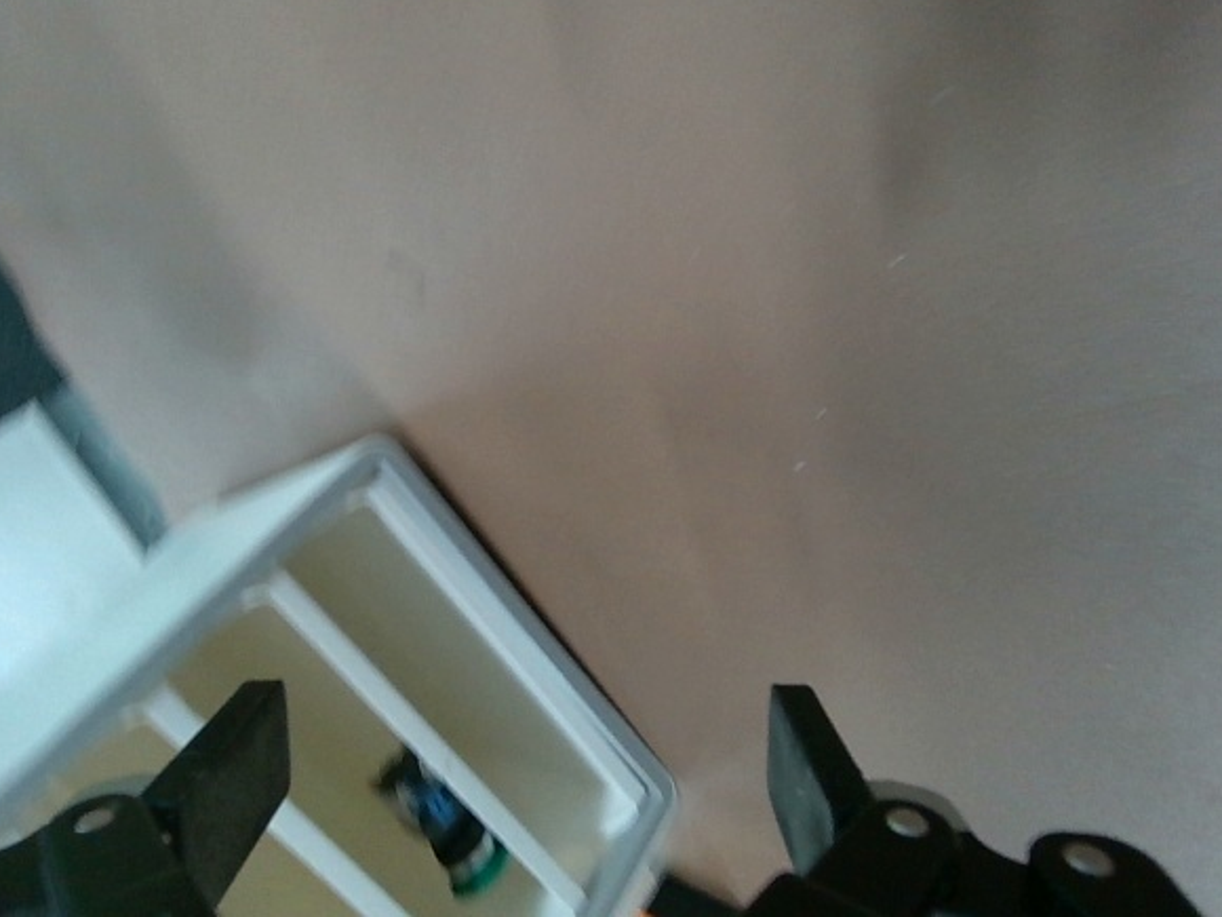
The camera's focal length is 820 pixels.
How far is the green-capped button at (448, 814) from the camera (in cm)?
40.3
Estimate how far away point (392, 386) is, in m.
0.402
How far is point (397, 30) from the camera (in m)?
0.263
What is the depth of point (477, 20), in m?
0.243
